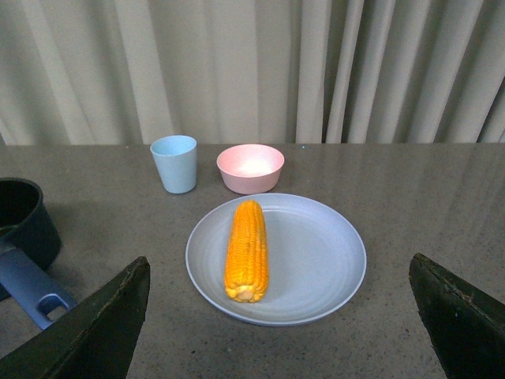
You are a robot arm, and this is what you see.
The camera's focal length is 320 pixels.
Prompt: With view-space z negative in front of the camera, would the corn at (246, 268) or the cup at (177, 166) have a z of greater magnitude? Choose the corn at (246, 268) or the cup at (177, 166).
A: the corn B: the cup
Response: B

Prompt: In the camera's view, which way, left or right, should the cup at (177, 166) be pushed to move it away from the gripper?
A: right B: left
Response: B

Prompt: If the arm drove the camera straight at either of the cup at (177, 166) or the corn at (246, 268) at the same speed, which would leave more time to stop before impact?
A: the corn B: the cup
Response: B

